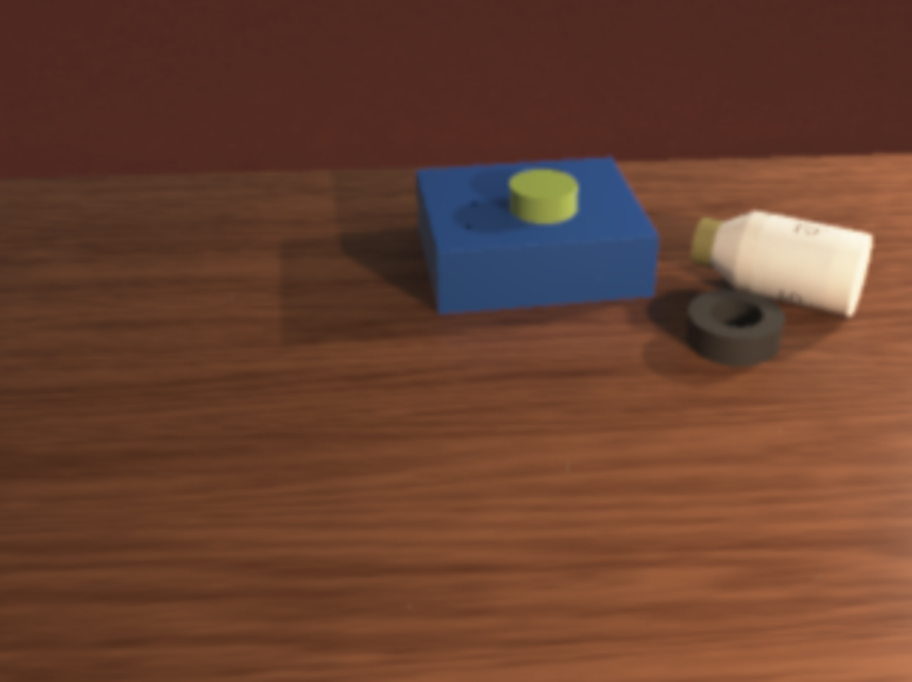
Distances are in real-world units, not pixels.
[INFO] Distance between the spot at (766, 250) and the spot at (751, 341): 73 millimeters
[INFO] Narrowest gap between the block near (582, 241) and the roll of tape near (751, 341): 39 millimeters
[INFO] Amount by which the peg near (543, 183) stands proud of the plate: 17 millimeters
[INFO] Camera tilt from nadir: 58°
